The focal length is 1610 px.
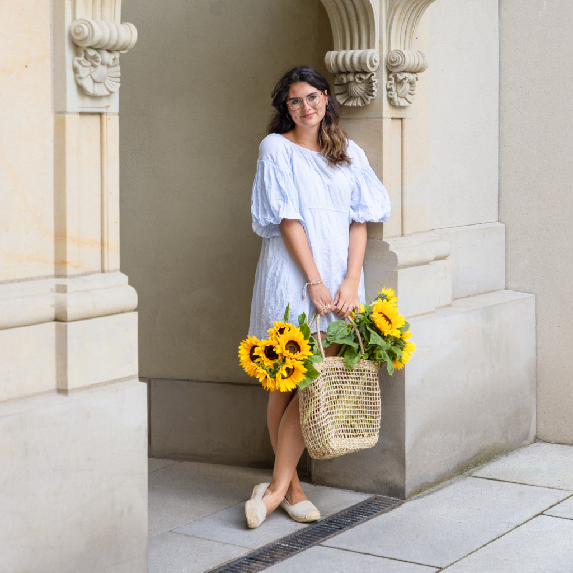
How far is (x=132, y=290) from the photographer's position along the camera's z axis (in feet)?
19.2

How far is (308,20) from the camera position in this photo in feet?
28.0

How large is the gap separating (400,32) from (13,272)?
3.13m

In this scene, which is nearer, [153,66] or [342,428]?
[342,428]

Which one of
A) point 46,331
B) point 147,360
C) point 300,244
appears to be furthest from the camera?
point 147,360

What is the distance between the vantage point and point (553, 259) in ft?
31.6

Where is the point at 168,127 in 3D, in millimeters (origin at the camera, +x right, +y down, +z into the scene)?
(-688, -926, 9369)

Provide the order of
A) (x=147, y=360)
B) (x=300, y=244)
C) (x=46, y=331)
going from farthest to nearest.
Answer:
1. (x=147, y=360)
2. (x=300, y=244)
3. (x=46, y=331)

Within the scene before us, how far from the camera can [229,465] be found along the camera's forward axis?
931cm

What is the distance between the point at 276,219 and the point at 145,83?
279cm

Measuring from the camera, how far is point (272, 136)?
279 inches

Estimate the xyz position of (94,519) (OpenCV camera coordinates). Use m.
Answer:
(-0.67, 0.81, 5.61)

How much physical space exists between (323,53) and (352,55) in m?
0.86

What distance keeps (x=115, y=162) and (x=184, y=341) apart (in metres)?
3.86

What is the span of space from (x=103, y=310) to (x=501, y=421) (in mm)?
4159

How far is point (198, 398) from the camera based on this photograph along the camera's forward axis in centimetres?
943

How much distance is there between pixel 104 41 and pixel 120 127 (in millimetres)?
4182

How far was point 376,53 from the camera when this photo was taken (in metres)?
7.60

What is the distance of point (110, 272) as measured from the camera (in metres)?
5.78

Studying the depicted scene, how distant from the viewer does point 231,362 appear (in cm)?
929

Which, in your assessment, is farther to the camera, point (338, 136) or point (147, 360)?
point (147, 360)

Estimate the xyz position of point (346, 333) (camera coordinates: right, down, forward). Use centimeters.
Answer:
(26, 21, 699)

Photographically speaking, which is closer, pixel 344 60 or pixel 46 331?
pixel 46 331
